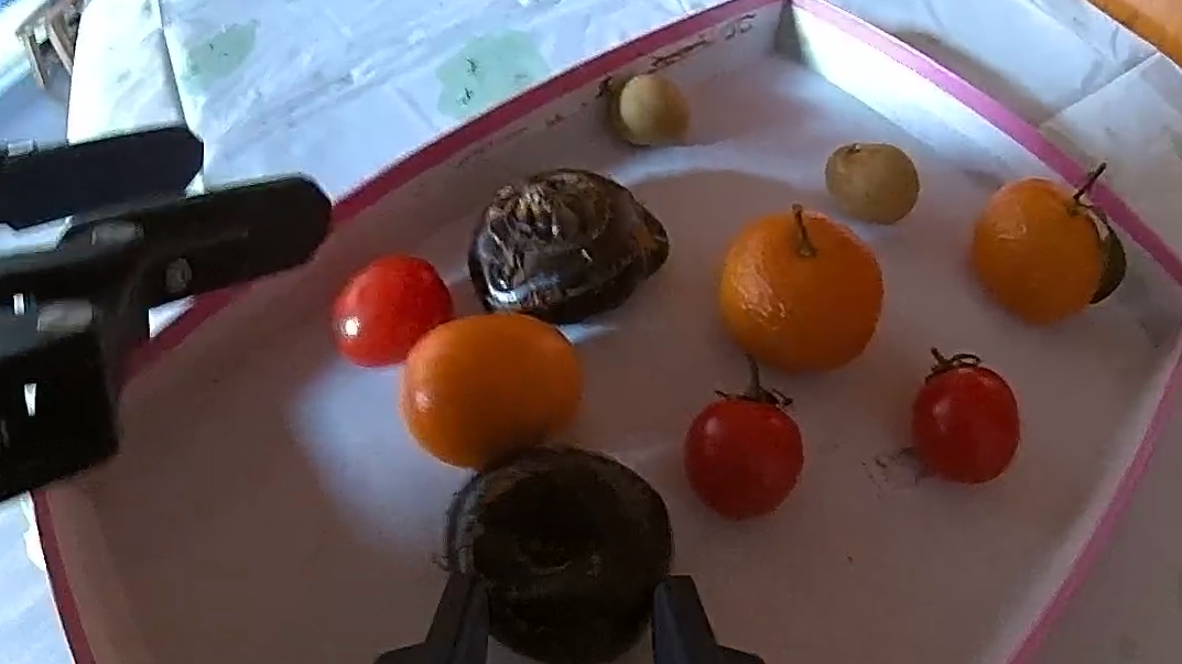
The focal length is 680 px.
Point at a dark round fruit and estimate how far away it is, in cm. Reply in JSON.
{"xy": [567, 537], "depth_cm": 12.7}
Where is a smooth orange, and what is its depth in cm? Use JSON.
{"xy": [1038, 243], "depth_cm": 14.9}
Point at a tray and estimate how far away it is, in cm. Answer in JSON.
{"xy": [237, 567], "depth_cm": 15.5}
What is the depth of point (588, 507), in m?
0.13
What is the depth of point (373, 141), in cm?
22.6
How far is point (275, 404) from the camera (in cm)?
17.4
